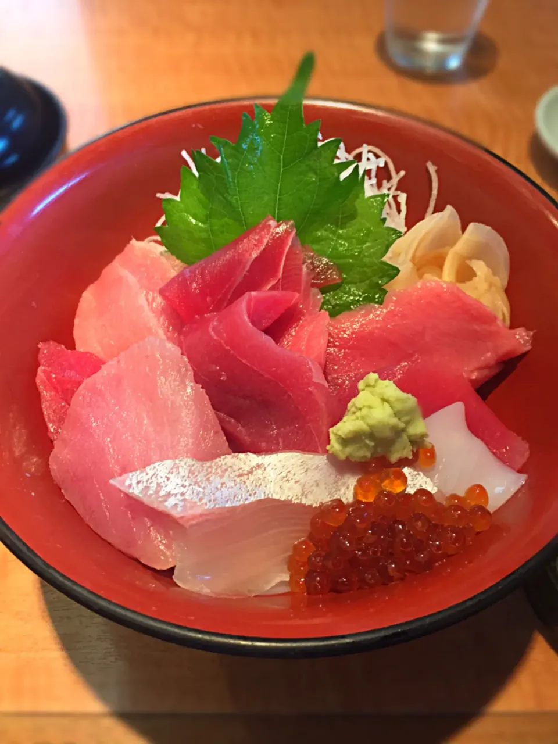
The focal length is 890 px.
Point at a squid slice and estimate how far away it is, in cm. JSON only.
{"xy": [467, 459], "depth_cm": 24.9}
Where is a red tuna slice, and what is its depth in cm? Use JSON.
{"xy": [132, 438], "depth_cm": 25.0}
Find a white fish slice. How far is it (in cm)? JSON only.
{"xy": [242, 512], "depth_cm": 23.5}
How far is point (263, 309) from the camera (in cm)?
26.7
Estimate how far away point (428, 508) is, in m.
0.236
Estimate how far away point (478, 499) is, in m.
0.242
